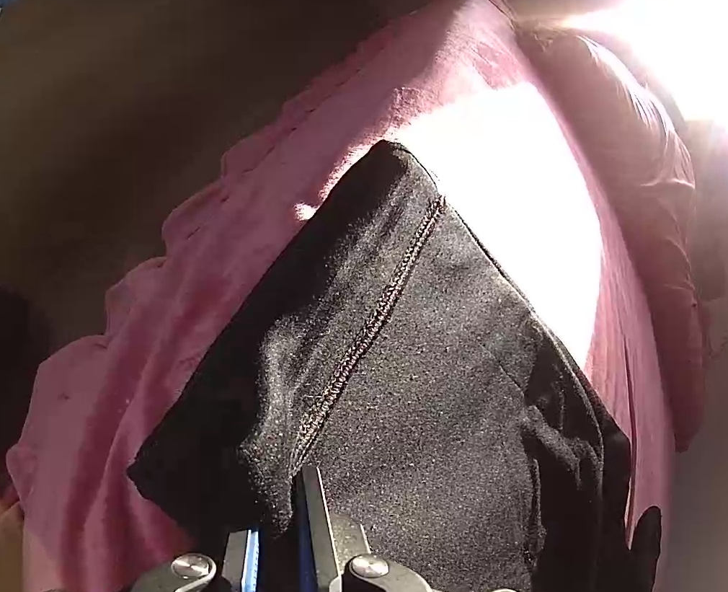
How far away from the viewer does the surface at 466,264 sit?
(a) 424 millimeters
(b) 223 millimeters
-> (b) 223 millimeters
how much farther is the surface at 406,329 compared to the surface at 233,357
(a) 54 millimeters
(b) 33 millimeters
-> (a) 54 millimeters
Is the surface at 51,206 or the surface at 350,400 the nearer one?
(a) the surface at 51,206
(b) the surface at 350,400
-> (b) the surface at 350,400
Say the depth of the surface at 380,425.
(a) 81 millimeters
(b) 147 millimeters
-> (b) 147 millimeters
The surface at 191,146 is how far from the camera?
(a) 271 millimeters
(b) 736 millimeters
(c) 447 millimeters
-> (b) 736 millimeters
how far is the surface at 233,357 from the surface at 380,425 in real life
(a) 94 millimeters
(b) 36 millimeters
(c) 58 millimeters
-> (c) 58 millimeters
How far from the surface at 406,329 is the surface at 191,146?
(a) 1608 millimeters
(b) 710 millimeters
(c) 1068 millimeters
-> (b) 710 millimeters
